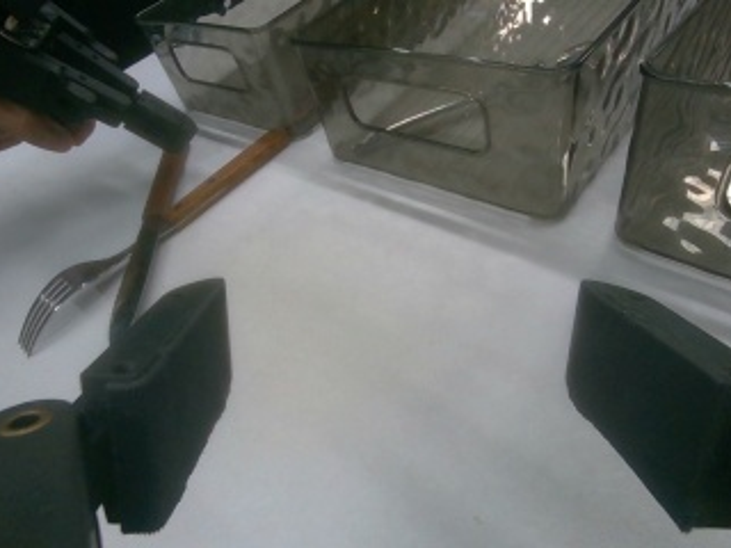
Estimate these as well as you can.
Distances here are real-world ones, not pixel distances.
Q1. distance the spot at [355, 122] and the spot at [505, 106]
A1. 95 mm

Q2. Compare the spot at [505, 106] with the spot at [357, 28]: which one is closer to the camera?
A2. It looks like the spot at [505, 106] is nearer.

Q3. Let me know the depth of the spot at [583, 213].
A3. I'd estimate 235 mm.

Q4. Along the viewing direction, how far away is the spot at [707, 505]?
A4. 70 mm.

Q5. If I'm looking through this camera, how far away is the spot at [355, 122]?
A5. I'd say 271 mm.

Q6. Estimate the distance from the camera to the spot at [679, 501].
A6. It's roughly 73 mm from the lens.

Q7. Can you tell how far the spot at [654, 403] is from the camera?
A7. Maybe 76 mm.

